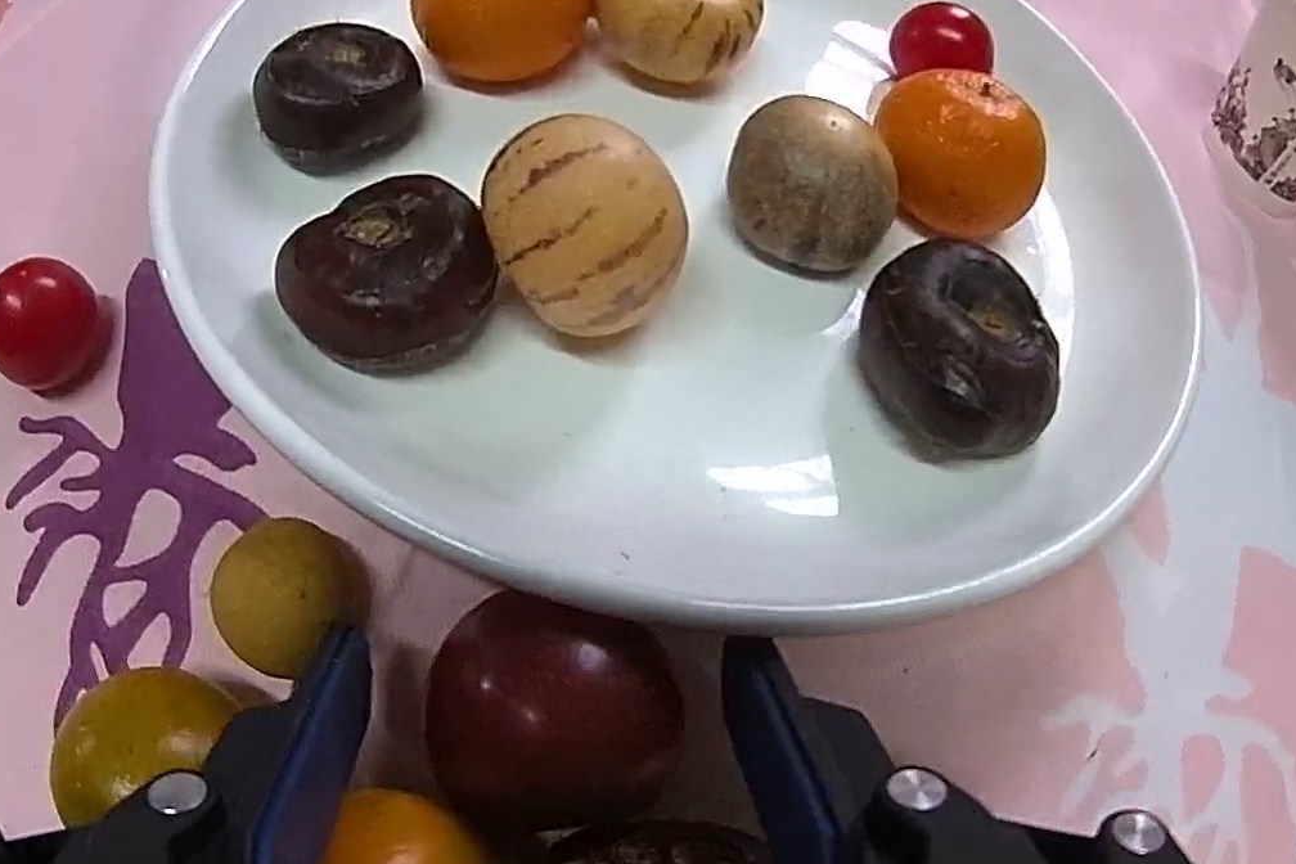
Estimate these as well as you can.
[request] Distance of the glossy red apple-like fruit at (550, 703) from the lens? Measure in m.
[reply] 0.102 metres
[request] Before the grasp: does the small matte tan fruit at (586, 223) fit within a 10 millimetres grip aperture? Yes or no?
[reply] no
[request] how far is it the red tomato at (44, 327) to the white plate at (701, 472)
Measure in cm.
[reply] 14.2 centimetres
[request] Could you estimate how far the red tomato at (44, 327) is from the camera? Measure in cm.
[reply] 14.5 centimetres
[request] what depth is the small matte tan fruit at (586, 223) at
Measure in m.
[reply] 0.129 metres
